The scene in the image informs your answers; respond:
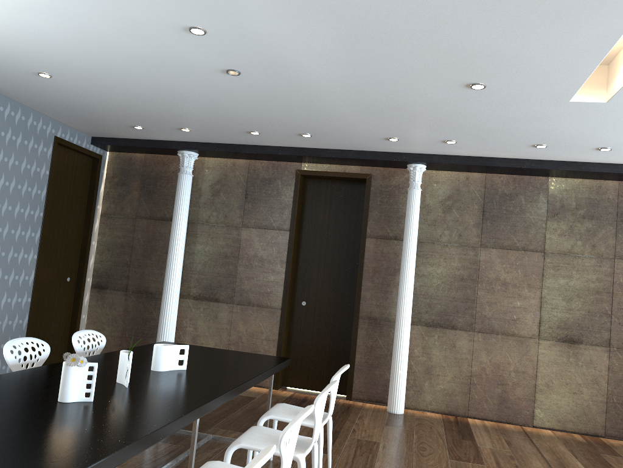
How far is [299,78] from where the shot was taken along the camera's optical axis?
4302 millimetres

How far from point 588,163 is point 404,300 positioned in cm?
251

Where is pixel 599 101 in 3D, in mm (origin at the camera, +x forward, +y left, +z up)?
(4152, -2217, 1018)

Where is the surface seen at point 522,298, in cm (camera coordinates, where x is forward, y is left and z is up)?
(630, -247, -75)

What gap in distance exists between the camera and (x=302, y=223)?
23.5 ft

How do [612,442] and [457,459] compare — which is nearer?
[457,459]

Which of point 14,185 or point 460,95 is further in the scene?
point 14,185

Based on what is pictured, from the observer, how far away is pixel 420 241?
660cm

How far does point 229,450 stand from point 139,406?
0.71 m

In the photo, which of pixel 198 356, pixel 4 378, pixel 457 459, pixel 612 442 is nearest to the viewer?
pixel 4 378

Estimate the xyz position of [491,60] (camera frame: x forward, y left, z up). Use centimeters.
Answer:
(360, -120, 116)

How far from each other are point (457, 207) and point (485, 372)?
6.47 feet

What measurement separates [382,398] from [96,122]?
4.73m

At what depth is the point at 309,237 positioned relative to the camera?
712 cm

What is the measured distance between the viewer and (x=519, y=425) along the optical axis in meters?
6.19

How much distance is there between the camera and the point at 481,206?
6497 mm

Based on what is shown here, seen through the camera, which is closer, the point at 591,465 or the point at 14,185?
the point at 591,465

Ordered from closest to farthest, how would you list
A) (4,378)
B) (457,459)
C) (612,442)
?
(4,378) < (457,459) < (612,442)

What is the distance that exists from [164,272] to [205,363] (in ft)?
11.4

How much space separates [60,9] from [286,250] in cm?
402

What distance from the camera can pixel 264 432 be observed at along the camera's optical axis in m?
3.38

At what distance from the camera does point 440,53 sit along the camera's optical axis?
3.58 metres

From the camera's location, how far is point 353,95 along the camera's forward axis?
14.9ft
